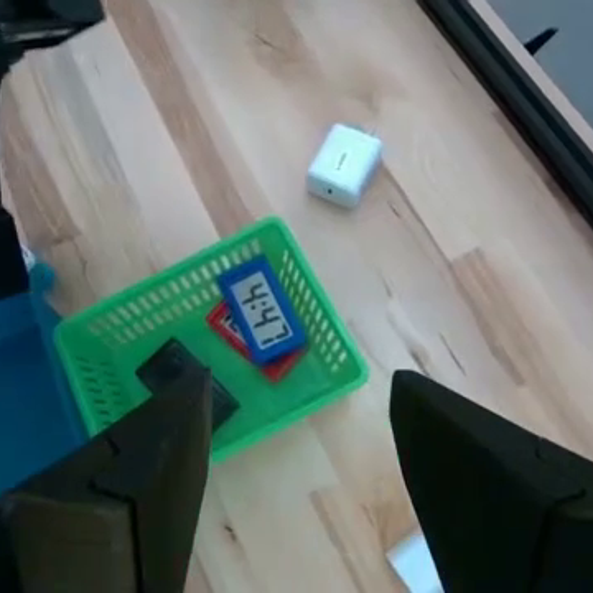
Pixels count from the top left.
1. Does a push to the right in the image carry the blue clock at (249,287) away from or toward the white block at (345,163)? Answer in JSON.
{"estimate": "toward"}
2. Which object has less sideways clearance from the picture's left border, the white block at (345,163) or the blue clock at (249,287)? Answer in JSON.
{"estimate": "the blue clock"}
